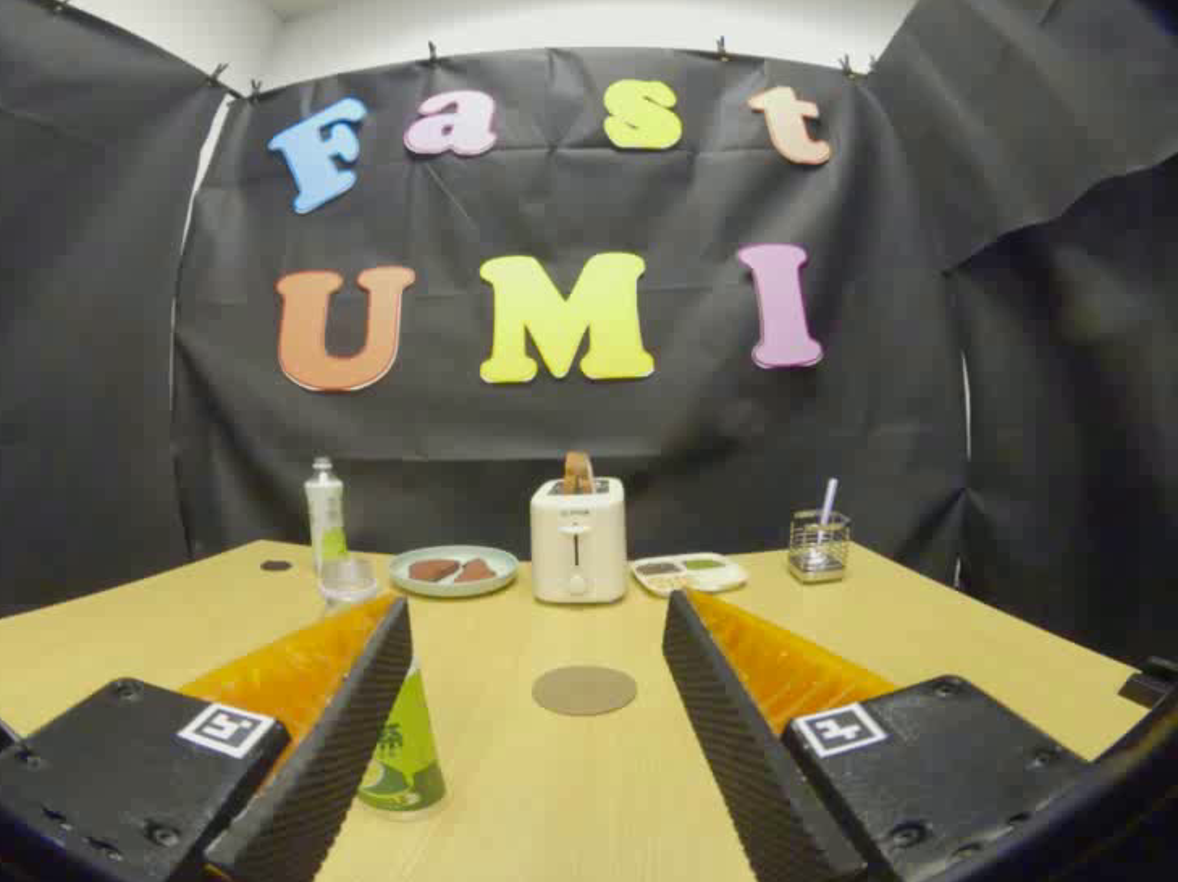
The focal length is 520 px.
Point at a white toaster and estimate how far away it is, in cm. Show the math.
Pixel: (576, 541)
Edges: (530, 539), (626, 539)
Apparent size = 626 - 530 = 96 px
Real size: about 12.1 cm
Depth = focal length * real size / apparent size = 520 * 12.1 / 96 = 65.5 cm
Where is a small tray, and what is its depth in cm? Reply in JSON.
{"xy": [687, 574], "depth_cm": 68.0}
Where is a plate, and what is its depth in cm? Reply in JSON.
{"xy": [454, 567], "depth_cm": 76.6}
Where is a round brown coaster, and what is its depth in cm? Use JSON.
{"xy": [582, 688], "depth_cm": 39.9}
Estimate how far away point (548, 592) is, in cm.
62.9
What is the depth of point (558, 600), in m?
0.621
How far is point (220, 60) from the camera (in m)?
1.037
